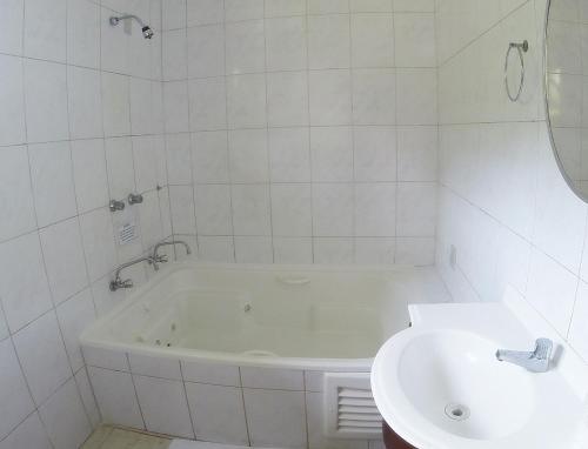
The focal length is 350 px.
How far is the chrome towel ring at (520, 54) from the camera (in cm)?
106.3
